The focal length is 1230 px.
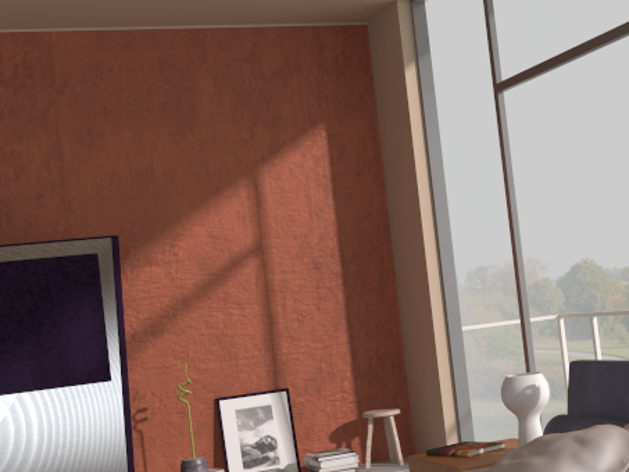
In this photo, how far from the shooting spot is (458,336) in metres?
7.58

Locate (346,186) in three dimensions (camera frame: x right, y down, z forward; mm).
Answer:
(212, -323, 8100)

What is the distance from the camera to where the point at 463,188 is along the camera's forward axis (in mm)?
25032

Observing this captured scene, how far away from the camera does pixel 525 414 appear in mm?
5424

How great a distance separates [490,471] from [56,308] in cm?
340

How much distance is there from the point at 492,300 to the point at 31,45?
18105 millimetres

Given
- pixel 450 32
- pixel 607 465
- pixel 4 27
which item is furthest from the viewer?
pixel 450 32

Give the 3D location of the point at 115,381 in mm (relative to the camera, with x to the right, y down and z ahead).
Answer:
(-1111, 820, 7157)

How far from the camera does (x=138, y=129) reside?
25.4 ft

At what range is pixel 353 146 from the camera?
320 inches

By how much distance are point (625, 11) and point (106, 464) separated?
19050 millimetres

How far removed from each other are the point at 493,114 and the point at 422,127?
17472 mm

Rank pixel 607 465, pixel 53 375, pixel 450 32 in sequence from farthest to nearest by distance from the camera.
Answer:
pixel 450 32, pixel 53 375, pixel 607 465

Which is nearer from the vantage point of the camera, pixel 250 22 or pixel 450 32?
pixel 250 22

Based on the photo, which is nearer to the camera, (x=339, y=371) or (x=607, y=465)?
(x=607, y=465)

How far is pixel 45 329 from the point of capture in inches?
279

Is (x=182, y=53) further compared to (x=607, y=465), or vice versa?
(x=182, y=53)

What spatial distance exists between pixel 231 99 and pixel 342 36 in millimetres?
874

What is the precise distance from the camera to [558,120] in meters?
24.3

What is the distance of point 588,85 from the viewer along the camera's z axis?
24.0 m

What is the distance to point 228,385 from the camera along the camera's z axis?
7.78m

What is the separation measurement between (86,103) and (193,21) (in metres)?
0.83

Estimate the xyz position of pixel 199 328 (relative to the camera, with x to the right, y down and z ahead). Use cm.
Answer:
(-70, 57, 776)
